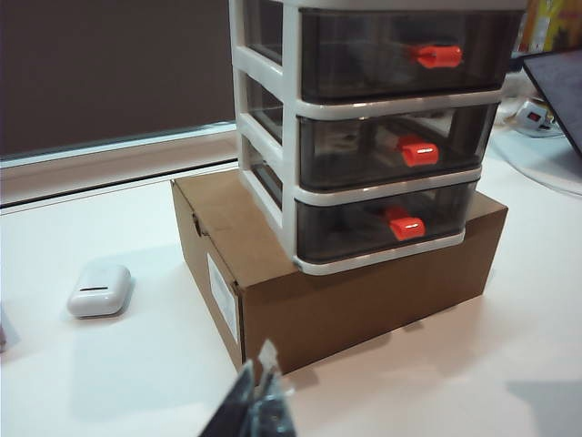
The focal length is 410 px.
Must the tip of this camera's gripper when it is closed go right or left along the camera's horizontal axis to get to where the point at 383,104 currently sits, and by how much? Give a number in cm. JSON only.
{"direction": "right", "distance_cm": 5.4}

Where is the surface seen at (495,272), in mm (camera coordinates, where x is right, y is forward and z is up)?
(194, 409, -52)

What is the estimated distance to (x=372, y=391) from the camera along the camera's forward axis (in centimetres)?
28.9

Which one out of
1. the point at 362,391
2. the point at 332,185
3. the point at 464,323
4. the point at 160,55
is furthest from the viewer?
the point at 160,55

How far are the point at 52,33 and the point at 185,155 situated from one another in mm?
232

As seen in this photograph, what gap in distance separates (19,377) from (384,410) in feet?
0.84

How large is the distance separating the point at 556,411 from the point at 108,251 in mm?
409

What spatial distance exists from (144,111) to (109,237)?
275 millimetres

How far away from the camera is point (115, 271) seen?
1.191ft

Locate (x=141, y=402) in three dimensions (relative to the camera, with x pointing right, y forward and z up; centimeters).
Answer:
(-10.5, 27.8, -12.3)

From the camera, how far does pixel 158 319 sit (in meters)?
0.34

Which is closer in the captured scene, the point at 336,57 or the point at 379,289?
the point at 336,57

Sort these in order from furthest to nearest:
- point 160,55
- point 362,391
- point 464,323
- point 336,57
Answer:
point 160,55, point 464,323, point 362,391, point 336,57

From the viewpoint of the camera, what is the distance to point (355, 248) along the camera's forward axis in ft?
0.87

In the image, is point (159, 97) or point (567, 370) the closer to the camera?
point (567, 370)

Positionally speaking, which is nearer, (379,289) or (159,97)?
(379,289)

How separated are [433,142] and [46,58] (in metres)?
0.54

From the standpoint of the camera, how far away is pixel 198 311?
1.158 feet

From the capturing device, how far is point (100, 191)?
542 millimetres

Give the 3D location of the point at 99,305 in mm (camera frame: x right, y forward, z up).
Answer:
(-161, 336, -69)

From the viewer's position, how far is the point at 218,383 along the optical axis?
292mm

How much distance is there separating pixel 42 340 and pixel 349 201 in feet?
0.87

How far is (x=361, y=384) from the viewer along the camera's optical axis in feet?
0.96

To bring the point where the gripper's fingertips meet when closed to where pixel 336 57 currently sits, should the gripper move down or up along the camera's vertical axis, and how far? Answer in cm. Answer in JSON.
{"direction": "up", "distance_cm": 11.8}

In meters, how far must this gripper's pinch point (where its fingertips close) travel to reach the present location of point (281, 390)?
0.19

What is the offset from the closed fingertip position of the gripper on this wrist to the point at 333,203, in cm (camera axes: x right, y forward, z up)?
(2.9, 14.5, 4.7)

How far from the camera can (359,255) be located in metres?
0.27
